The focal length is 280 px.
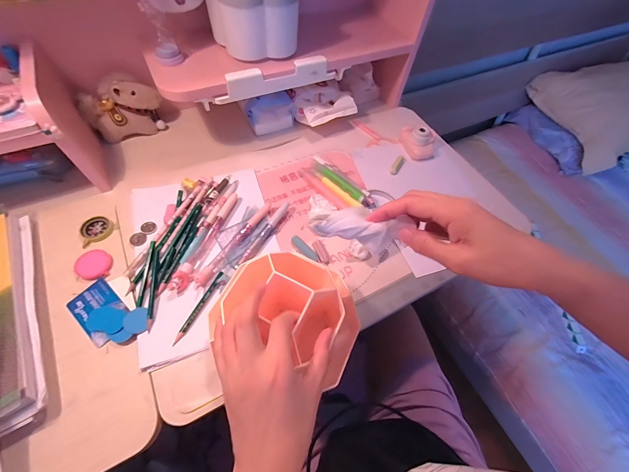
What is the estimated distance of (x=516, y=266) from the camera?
20.7 centimetres

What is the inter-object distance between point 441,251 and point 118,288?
422mm

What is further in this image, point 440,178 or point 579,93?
point 579,93

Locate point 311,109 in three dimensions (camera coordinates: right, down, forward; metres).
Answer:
(-0.005, -0.255, 0.558)

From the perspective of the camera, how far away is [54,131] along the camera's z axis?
37.9cm

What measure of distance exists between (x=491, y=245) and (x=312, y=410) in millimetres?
196

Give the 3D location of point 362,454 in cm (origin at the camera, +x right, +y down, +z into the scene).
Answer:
(6.0, 27.4, 34.8)

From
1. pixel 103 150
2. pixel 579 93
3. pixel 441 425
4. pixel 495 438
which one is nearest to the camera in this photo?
pixel 441 425

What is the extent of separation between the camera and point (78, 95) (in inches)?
18.97

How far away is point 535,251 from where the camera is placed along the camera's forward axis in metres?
0.20

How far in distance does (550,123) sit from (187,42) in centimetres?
132.3

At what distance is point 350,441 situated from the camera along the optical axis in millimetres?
361

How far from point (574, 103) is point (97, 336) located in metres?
1.58

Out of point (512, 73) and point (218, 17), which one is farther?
point (512, 73)

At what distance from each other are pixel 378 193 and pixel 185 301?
1.237 ft

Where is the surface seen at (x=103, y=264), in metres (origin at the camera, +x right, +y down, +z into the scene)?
(-0.315, 0.042, 0.415)

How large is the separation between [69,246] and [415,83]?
1671 mm

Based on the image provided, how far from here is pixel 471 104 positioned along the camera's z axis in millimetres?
1365

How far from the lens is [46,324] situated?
0.37m

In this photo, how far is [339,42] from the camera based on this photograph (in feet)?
1.86

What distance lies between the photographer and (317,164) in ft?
1.78

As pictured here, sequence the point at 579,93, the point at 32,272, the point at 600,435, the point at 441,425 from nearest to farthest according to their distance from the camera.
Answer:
1. the point at 32,272
2. the point at 441,425
3. the point at 600,435
4. the point at 579,93

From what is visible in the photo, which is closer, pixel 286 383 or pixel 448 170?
pixel 286 383
